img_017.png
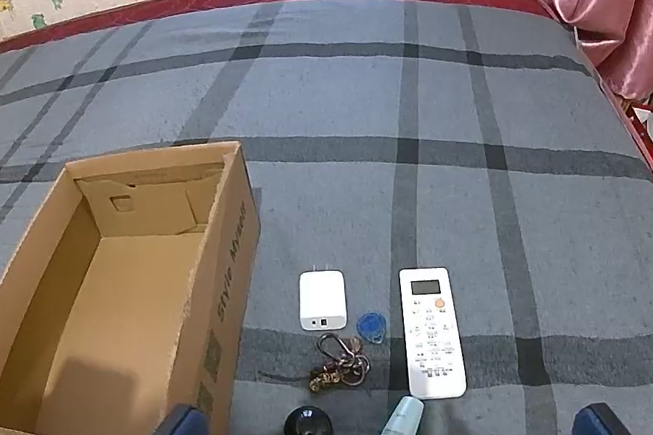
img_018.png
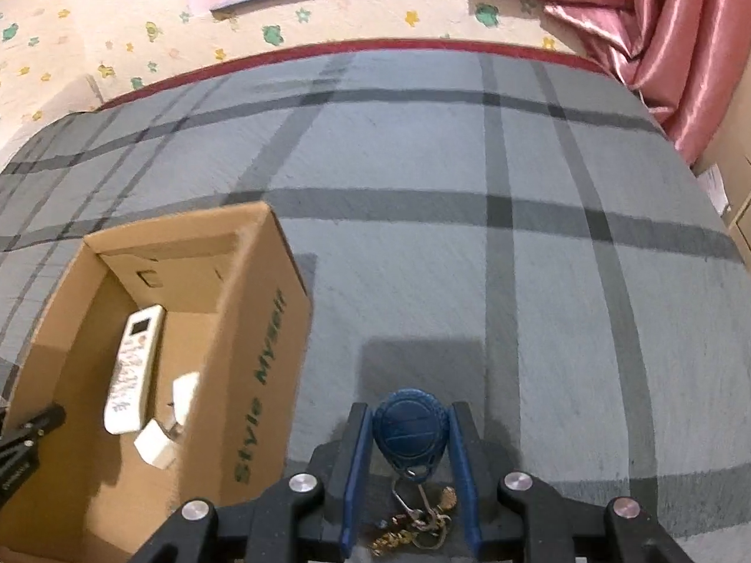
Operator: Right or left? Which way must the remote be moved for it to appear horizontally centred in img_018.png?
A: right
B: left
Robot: A: right
